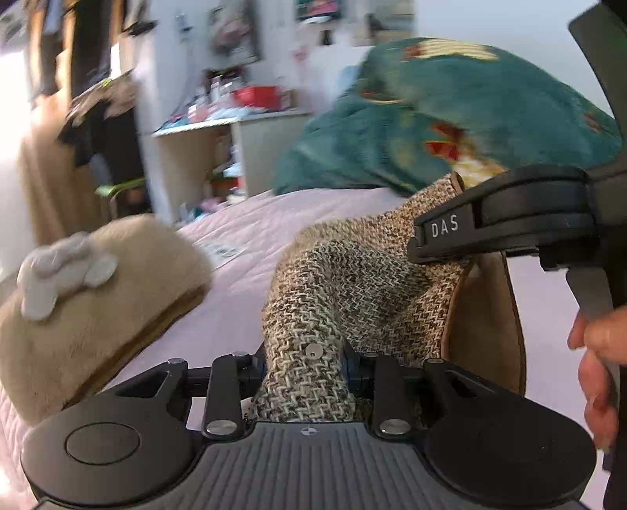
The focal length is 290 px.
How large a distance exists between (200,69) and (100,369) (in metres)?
1.643

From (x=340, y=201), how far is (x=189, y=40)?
1.440 metres

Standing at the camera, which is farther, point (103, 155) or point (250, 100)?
point (103, 155)

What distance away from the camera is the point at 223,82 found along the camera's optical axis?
4.008 feet

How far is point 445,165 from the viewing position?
49.9 cm

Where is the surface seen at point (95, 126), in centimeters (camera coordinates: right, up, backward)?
(-120.7, 81.0, -116.5)

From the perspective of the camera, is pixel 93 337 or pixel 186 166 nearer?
pixel 93 337

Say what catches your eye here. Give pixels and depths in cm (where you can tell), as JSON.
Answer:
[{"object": "folded tweed garment", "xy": [353, 290]}, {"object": "folded fluffy beige garment", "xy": [78, 310], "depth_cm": 21.5}, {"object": "pink bed", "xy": [243, 243], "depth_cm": 44.0}]

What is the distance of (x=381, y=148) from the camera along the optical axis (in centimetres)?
56.8

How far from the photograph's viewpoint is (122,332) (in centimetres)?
23.9

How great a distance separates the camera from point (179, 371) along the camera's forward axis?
0.086 metres

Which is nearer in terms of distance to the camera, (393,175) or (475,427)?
(475,427)

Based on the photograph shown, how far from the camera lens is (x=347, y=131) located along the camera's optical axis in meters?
0.618

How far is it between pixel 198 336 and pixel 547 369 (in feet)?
1.183

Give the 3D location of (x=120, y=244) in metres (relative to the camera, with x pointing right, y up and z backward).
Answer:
(-0.203, 0.029, -0.267)

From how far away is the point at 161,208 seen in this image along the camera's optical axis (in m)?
1.594

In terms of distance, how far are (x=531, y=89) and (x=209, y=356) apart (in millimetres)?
701

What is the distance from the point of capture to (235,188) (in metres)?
1.371
